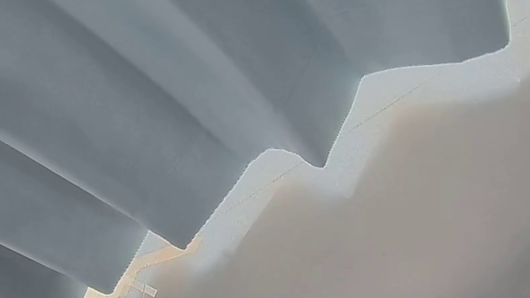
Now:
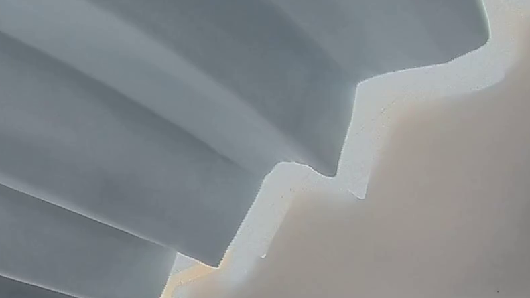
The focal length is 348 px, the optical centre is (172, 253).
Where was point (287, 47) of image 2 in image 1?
[291, 18]
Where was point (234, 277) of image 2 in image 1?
[201, 265]
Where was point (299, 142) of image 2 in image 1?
[290, 124]
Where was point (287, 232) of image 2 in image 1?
[265, 224]
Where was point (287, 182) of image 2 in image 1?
[273, 171]
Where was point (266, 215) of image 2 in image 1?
[246, 204]
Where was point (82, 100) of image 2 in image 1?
[65, 44]
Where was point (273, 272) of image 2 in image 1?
[242, 264]
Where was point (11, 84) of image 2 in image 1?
out of view
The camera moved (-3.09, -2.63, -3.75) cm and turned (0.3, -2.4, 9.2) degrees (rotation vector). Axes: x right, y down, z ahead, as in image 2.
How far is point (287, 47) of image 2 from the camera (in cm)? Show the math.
In image 1: (291, 18)
Lens distortion: too large to triangulate
Depth by eye ≈ 32.1 cm
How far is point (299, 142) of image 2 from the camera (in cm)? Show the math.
In image 1: (290, 124)
Lens distortion: too large to triangulate
Depth by eye ≈ 35.0 cm
